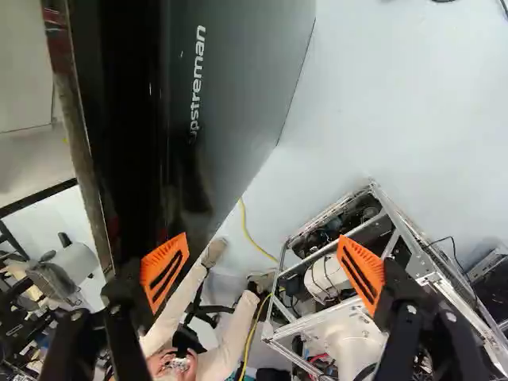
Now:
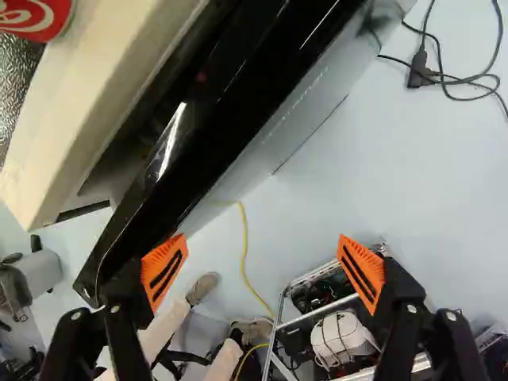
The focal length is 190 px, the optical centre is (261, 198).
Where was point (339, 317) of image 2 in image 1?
[326, 259]
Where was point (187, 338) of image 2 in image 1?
[215, 294]
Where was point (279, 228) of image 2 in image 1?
[271, 188]
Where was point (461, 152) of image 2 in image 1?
[453, 67]
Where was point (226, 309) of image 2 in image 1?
[240, 266]
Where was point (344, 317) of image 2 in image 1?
[331, 259]
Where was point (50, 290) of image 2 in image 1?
[91, 276]
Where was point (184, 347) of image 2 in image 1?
[214, 301]
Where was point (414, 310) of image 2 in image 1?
on the gripper
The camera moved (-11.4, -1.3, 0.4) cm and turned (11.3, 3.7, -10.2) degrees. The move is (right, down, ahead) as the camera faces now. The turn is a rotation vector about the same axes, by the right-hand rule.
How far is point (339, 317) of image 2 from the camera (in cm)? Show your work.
Same point in image 1: (326, 259)
Lens distortion: small
With the camera's turn undone = (326, 259) rotated by (-11.3, -3.7, 10.2) degrees = (302, 313)
Shift in x = 302 − 339 = -37 px
Pixels from centre = 302 − 261 = 41 px
Depth = (focal length × move right − pixels from centre × move ahead) ÷ shift = (190 × (-11.4) − 41 × 0.4) ÷ (-37) = (-2166 − 16.4) ÷ (-37) = -2182.4 ÷ (-37) = 59.0 cm
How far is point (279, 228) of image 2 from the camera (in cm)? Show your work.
Same point in image 1: (271, 188)
Lens distortion: small
With the camera's turn undone = (271, 188) rotated by (-11.3, -3.7, 10.2) degrees = (257, 226)
Shift in x = 257 − 279 = -22 px
Pixels from centre = 257 − 261 = -4 px
Depth = (focal length × move right − pixels from centre × move ahead) ÷ shift = (190 × (-11.4) − (-4) × 0.4) ÷ (-22) = (-2166 − (-1.6)) ÷ (-22) = -2164.4 ÷ (-22) = 98.4 cm
